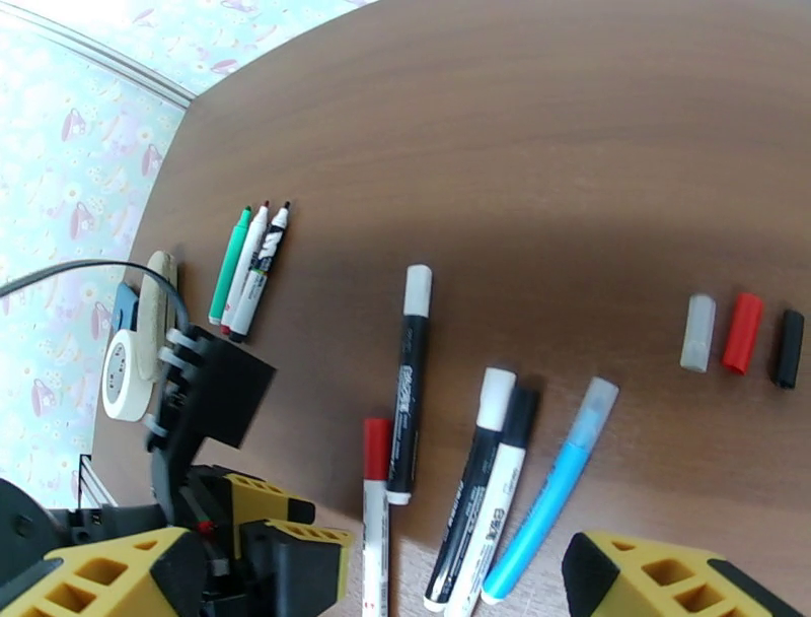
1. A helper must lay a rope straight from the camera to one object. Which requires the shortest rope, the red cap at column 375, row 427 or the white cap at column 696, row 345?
the white cap
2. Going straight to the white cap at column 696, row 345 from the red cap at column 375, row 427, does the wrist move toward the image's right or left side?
right
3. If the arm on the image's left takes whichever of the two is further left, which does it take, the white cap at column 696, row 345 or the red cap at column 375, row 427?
the red cap
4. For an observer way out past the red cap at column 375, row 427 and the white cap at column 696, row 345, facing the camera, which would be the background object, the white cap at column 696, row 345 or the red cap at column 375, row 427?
the white cap
